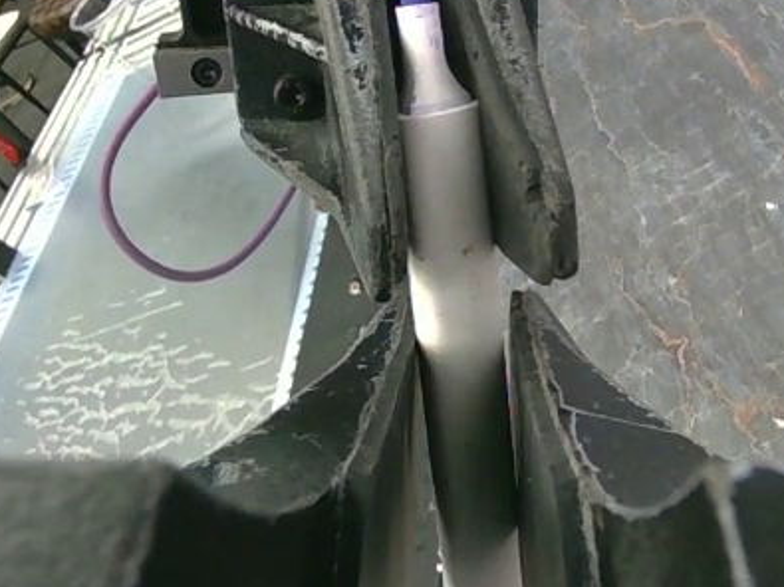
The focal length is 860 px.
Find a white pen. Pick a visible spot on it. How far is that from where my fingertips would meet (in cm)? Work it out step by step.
Where the fingertips would meet: at (467, 307), depth ≈ 15.0 cm
White pen: at (453, 256), depth ≈ 11.2 cm
Ahead = object depth − fingertip depth = 11.2 − 15.0 = -3.8 cm
Right of the fingertips ≈ -0.1 cm
Down from the fingertips ≈ -1.1 cm
Total distance = √(ahead² + right² + down²) = √((-3.8)² + (-0.1)² + (-1.1)²) = 4.0 cm
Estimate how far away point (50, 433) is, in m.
0.598
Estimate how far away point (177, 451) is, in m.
0.518
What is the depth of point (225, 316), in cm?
57.5
